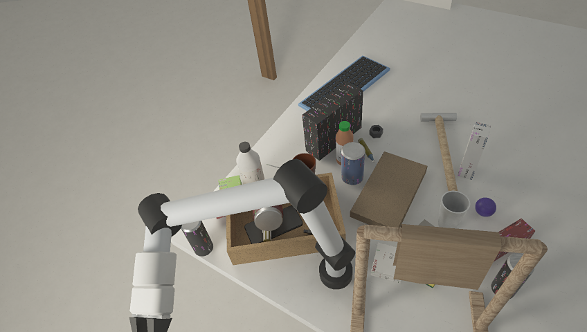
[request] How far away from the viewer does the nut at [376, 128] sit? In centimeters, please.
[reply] 133.2
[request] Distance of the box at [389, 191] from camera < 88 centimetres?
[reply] no
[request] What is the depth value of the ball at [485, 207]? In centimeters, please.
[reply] 106.5
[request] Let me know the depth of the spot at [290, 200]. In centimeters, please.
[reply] 66.4
